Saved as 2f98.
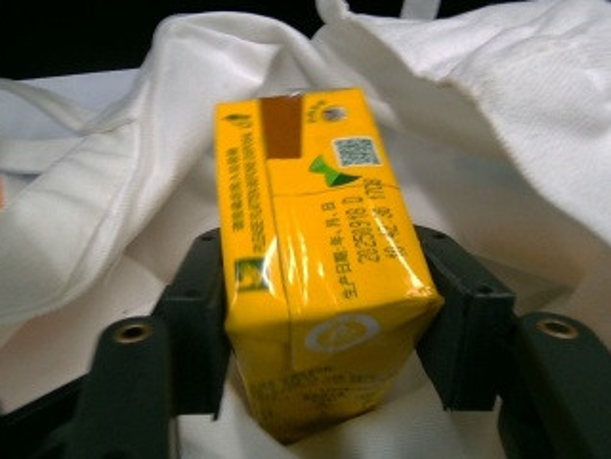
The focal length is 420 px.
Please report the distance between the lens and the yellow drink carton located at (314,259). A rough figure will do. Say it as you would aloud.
Seven centimetres.
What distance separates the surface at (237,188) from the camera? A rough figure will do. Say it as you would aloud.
Eight centimetres.
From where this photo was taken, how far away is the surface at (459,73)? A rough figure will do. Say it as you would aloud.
Nine centimetres.
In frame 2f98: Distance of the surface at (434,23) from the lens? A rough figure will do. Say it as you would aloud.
Thirteen centimetres.
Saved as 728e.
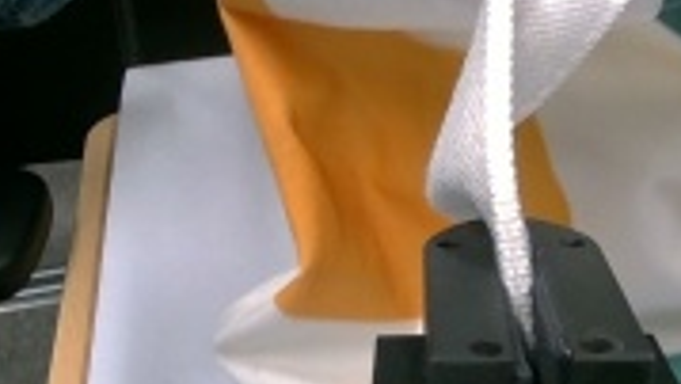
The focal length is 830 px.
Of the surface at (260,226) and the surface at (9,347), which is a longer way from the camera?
The surface at (9,347).
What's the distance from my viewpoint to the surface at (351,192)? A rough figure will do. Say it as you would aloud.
Thirty centimetres.
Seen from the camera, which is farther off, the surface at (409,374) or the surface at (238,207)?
The surface at (238,207).
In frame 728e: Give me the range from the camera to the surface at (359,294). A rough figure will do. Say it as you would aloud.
Twenty-eight centimetres.
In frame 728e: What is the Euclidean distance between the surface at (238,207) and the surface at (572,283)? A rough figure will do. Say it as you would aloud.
Thirty centimetres.
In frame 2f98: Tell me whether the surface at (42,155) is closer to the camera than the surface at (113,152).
No.
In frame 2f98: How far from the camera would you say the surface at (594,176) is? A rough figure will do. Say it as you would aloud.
Seven centimetres.
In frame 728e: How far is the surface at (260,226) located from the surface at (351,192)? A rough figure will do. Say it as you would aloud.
Eight centimetres.
